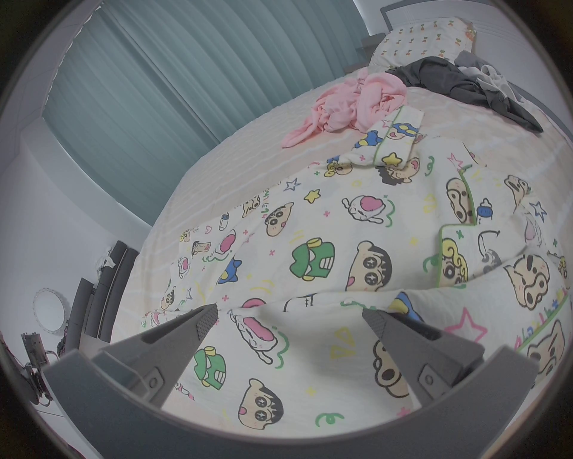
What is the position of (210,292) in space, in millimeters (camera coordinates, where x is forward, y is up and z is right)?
(193, -87, -104)

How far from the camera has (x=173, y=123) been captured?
1.02 meters

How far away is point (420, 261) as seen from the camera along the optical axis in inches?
3.72

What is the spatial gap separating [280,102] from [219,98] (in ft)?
1.69

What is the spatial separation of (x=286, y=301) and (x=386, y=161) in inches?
7.53

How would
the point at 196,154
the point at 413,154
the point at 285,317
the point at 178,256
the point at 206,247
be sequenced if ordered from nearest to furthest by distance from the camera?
the point at 285,317, the point at 413,154, the point at 206,247, the point at 178,256, the point at 196,154

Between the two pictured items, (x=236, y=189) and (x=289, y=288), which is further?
(x=236, y=189)

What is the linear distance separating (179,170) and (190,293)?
1662 mm

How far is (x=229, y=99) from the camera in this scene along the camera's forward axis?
0.99 m

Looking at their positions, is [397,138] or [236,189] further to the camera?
[236,189]

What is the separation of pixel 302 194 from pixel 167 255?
0.41 metres

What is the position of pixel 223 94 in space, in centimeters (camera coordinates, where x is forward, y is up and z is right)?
(95.7, 110.1, -51.2)

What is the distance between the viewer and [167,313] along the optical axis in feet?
0.61

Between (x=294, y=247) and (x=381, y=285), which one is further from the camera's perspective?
(x=294, y=247)

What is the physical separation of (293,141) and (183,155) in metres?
1.46

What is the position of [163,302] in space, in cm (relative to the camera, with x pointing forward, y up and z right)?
(23.9, -14.4, -24.4)

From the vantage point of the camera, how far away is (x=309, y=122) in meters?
0.33

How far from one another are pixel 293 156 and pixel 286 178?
0.298ft

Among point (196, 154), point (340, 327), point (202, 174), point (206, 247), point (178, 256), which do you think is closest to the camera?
point (340, 327)

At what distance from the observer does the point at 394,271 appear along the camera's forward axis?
10.4 cm

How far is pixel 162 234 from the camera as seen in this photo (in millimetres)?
514

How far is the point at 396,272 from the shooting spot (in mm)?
103

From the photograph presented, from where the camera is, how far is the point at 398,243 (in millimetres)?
114
